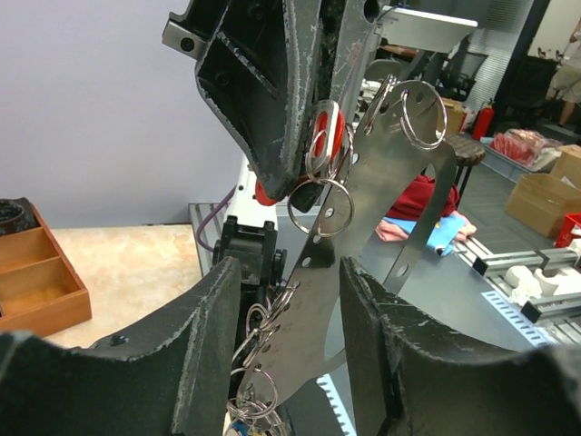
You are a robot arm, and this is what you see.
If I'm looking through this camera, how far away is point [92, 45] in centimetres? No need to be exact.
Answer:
It's 60 cm away.
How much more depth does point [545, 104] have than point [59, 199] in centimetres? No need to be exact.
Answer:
It's 313 cm farther away.
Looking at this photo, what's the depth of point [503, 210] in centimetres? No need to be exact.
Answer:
The depth is 301 cm.
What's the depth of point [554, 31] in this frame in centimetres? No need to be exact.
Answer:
Point [554, 31] sits about 363 cm away.
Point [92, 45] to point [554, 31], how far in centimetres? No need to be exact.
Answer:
About 436 cm apart.
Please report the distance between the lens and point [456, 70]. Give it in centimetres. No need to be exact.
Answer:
It's 447 cm away.
